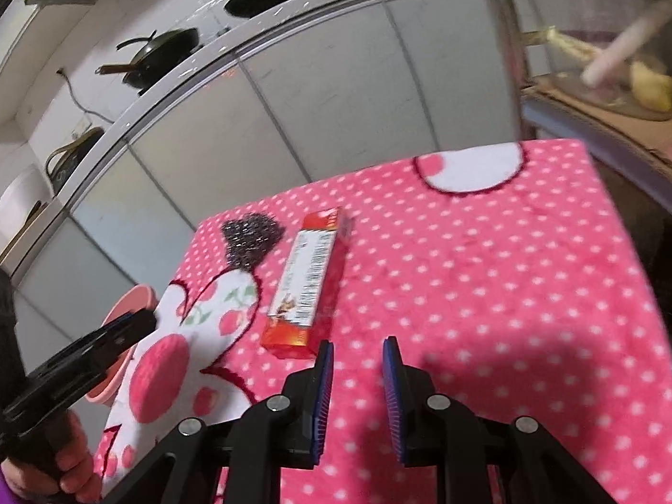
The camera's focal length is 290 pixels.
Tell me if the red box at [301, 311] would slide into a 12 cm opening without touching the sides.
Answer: Yes
